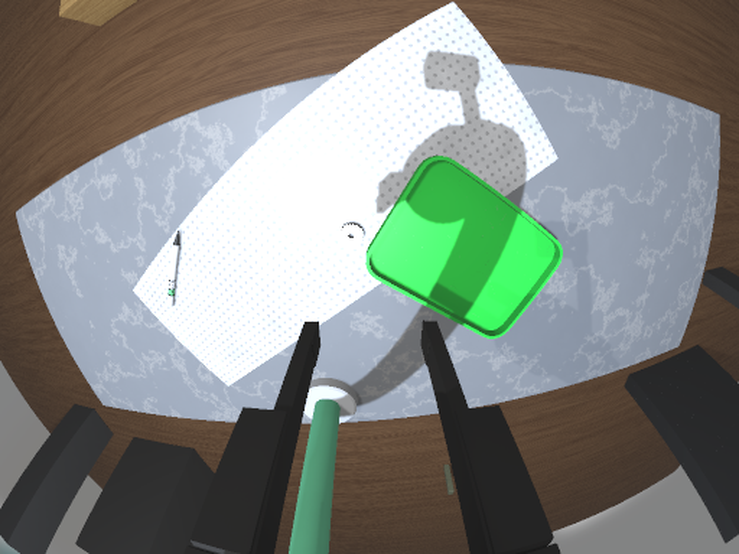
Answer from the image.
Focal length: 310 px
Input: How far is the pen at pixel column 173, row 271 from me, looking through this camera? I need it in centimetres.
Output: 36.5
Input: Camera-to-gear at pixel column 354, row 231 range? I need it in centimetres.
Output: 34.2
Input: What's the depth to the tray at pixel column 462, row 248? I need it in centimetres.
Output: 35.7
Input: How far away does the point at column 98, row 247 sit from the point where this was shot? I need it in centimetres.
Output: 36.0
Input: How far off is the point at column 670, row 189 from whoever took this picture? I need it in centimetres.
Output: 31.1
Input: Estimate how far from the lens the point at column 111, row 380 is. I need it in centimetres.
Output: 48.2
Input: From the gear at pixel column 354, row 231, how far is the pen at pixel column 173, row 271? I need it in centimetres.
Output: 25.5
